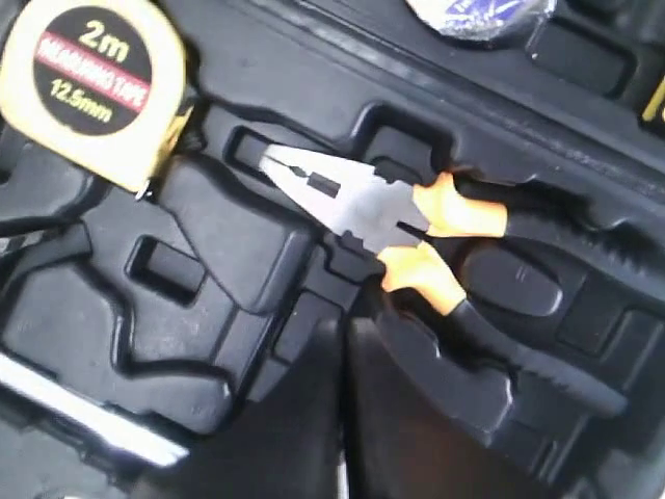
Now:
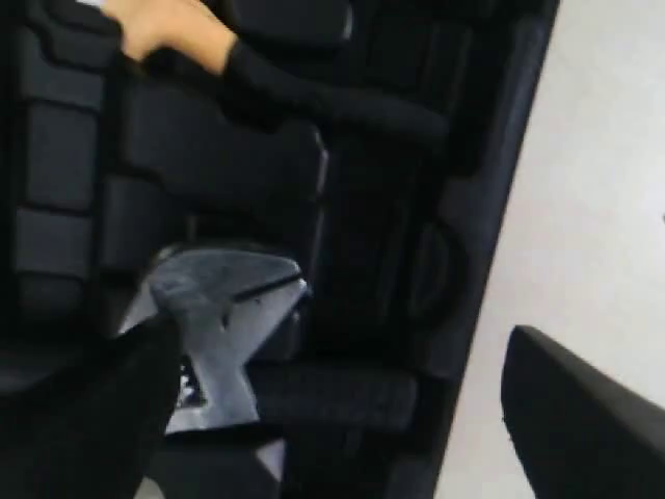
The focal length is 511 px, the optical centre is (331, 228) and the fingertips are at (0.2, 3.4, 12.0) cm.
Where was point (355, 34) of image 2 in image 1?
[558, 310]
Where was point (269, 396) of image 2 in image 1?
out of view
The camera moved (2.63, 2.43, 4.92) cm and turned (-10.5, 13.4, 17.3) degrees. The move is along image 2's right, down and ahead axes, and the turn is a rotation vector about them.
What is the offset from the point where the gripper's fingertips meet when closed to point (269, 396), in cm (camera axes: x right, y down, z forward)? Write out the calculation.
Match in image 1: out of view, so can't triangulate
Depth ≈ 15.3 cm
Right of the camera = (x − centre x) × depth / focal length = (269 − 331) × 15.3 / 511 = -1.9 cm
Down from the camera = (y − centre y) × depth / focal length = (396 − 228) × 15.3 / 511 = 5.0 cm
From the fingertips = (right, down, depth) − fingertips = (-1.9, 5.0, 15.3) − (0.2, 3.4, 12.0) = (-2.1, 1.6, 3.3) cm
Between the fingers? no
